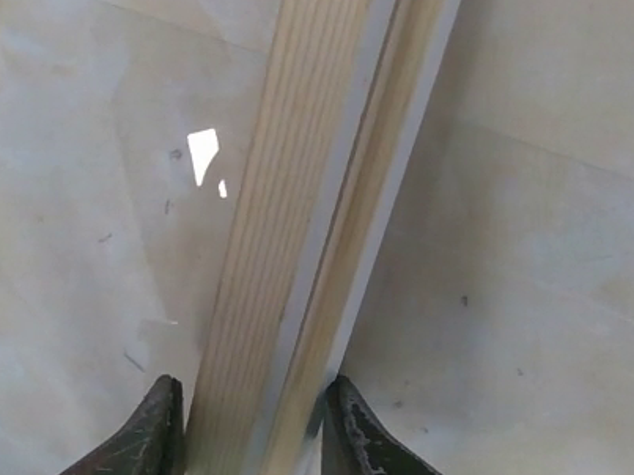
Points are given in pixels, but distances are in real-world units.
Say how far the spot at (439, 36) is from the spot at (576, 150). Use a full sentence.
The Euclidean distance from the spot at (439, 36) to the spot at (576, 150) measures 0.030 m.
depth from camera for the spot at (606, 194)
Use a full sentence.
Measured from the camera, the spot at (606, 194) is 0.120 m away.
Depth reading at the spot at (24, 228)? Use a full sentence.
From the lens, the spot at (24, 228) is about 0.163 m away.
